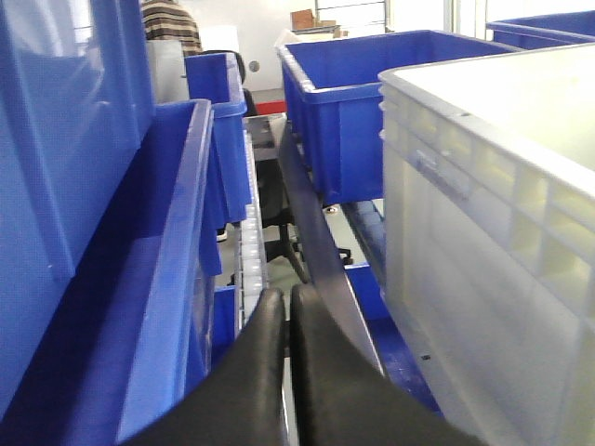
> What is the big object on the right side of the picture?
A whitish translucent plastic bin
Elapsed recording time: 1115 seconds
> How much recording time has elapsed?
The elapsed recording time is 1115 seconds.
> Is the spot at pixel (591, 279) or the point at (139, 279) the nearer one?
The spot at pixel (591, 279).
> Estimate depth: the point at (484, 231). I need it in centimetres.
About 23.3 cm.
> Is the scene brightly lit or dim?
Brightly lit
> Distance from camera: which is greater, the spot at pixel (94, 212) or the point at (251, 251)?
The point at (251, 251).
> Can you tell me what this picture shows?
It shows several blue plastic bins and a whitish translucent one close together, with a dark gripper poking in from the bottom and part of a wheeled chair base visible in the gap behind.
